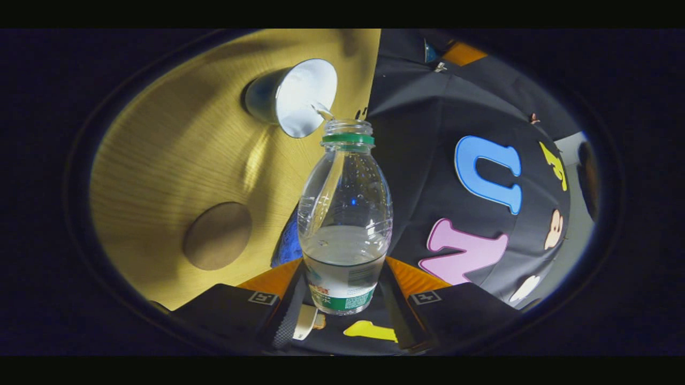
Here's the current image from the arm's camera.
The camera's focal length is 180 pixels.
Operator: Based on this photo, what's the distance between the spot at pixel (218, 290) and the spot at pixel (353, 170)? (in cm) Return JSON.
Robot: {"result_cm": 11.1}
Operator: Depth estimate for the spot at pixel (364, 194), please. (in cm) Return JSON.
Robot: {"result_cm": 9.1}
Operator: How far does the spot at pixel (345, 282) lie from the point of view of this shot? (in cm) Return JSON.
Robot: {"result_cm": 9.7}
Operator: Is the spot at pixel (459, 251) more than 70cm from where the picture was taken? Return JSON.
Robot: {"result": false}
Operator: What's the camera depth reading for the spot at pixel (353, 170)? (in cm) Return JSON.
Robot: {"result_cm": 9.3}
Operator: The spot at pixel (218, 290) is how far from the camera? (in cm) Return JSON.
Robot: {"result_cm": 6.1}
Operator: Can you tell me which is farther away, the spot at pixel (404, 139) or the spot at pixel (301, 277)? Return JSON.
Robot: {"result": "spot at pixel (404, 139)"}
